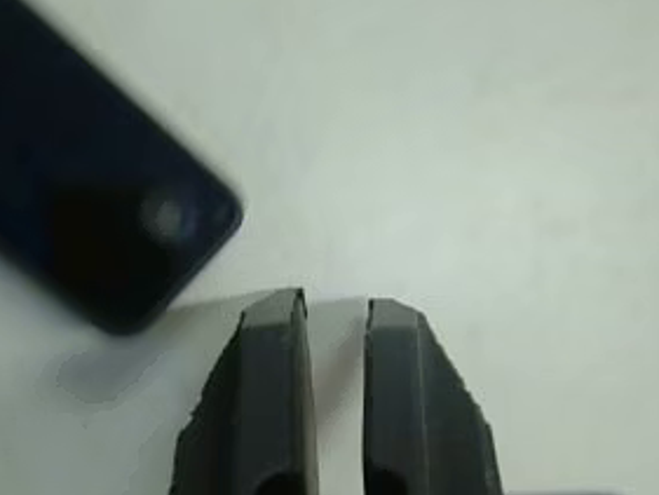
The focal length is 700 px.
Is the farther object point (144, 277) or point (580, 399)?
point (580, 399)

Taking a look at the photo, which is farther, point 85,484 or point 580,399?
point 580,399

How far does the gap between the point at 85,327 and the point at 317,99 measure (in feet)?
0.171

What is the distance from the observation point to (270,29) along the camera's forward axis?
116mm

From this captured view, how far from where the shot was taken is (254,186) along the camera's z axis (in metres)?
0.116

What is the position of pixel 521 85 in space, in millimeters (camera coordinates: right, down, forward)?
(34, -28, 128)

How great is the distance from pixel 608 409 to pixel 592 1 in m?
0.076

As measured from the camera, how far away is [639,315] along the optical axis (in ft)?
0.444

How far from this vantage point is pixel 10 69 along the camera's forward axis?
0.105 metres

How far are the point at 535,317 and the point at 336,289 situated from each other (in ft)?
0.129

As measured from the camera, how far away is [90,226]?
0.352ft

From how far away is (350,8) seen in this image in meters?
0.120

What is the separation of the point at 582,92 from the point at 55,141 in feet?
0.297

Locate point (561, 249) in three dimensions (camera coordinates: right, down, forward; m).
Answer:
(0.043, 0.001, 0.131)

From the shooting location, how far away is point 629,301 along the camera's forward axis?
0.442 feet

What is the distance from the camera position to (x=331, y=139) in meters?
0.119

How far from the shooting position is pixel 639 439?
136 millimetres

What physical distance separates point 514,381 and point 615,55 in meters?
0.062

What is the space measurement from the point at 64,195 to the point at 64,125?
0.010 m

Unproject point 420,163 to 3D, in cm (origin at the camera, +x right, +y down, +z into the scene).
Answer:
(1.6, -1.4, 12.3)
